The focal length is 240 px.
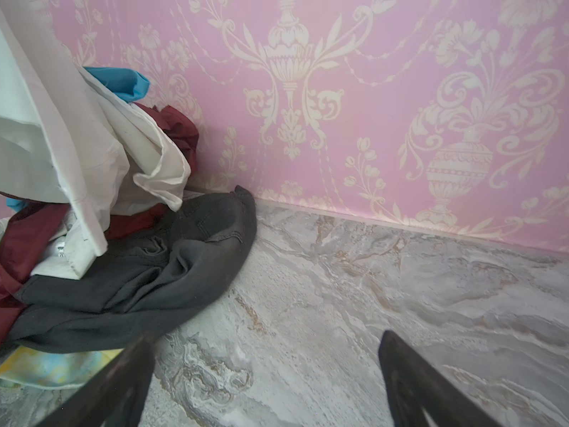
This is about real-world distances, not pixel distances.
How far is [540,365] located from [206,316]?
407 mm

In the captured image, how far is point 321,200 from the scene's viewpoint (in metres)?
0.526

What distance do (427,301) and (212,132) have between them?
1.573ft

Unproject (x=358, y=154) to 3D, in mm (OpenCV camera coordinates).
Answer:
(129, -100, 440)

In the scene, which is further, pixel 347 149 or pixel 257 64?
pixel 347 149

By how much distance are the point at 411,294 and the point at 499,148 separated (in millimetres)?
234

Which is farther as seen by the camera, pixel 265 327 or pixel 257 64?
pixel 257 64

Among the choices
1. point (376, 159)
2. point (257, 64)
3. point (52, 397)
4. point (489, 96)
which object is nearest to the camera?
point (52, 397)

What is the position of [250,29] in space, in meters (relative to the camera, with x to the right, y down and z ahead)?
(-0.055, -0.274, 0.371)

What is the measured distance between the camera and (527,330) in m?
0.333

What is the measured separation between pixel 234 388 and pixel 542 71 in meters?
0.509

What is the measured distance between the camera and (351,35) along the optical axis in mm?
341

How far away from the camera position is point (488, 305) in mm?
358

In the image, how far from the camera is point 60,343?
0.273 metres

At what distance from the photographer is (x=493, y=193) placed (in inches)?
16.30

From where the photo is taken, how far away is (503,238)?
1.496 feet

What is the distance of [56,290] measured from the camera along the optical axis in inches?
11.35

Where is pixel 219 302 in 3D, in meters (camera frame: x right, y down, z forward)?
(-0.101, 0.128, 0.362)

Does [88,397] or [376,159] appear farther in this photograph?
[376,159]

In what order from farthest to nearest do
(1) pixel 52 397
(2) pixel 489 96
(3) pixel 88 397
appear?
(2) pixel 489 96 → (1) pixel 52 397 → (3) pixel 88 397

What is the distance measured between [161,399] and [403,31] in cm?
52.4

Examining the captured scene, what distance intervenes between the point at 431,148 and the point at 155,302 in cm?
45.7

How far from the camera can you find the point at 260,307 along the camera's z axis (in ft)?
1.175
